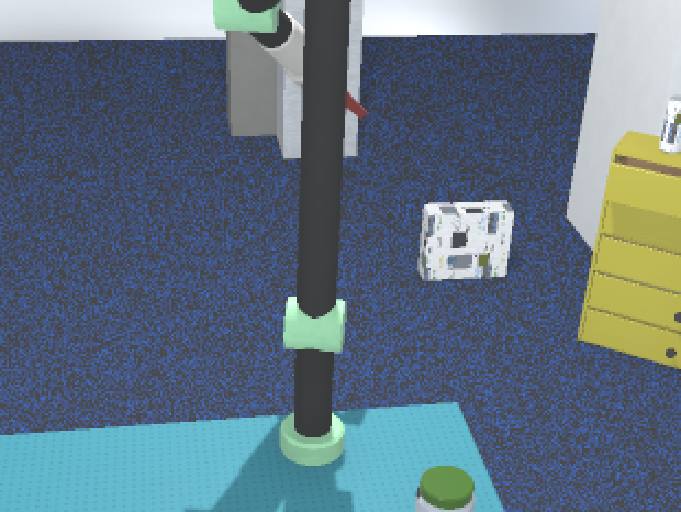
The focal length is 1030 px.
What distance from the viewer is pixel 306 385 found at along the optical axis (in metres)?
1.240

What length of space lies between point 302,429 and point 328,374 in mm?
88

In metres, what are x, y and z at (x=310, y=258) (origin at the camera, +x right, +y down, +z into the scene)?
(-0.033, 0.003, 1.166)

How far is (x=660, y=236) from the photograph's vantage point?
2.622 m

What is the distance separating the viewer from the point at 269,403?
2562mm

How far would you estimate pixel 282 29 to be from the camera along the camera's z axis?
1246mm

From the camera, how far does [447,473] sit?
1118mm

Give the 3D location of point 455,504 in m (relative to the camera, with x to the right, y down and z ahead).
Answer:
(0.123, 0.264, 1.084)

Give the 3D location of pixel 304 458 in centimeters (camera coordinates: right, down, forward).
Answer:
(-4.5, 25.1, 127.1)

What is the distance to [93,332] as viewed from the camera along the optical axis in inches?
110.75

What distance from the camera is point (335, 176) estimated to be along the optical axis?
1133 millimetres

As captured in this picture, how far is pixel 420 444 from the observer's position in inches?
52.20

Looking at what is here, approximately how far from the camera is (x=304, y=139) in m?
1.121
